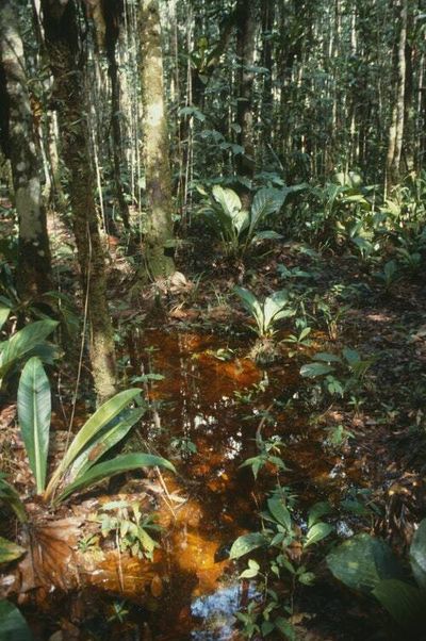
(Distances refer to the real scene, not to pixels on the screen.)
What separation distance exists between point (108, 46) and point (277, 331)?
4375mm

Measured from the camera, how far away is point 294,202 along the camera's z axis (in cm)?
721

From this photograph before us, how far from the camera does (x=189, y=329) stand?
487 cm

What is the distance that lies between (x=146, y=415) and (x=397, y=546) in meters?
1.81

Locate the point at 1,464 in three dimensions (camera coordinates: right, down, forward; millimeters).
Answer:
(-1122, 766, 2650)

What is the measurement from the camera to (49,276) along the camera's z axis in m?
3.69

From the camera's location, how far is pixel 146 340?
4672mm

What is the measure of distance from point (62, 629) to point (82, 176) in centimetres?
199

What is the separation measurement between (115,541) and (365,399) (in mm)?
1968

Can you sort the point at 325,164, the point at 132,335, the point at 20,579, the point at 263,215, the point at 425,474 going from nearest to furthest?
1. the point at 20,579
2. the point at 425,474
3. the point at 132,335
4. the point at 263,215
5. the point at 325,164

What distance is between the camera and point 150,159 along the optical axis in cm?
537

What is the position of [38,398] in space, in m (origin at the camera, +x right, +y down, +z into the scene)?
(-0.88, 0.40, 2.54)

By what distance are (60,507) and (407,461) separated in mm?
1863

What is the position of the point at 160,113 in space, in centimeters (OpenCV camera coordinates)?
(-55, -218, 525)

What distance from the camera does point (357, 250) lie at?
654cm

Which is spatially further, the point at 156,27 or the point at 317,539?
the point at 156,27

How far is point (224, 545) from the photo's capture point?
238cm

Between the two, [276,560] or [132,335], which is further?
[132,335]

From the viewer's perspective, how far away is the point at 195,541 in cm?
240

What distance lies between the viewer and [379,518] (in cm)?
239

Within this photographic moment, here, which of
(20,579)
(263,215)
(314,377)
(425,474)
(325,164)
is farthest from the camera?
(325,164)

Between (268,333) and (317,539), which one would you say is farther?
(268,333)

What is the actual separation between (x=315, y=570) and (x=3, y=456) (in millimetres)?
1709
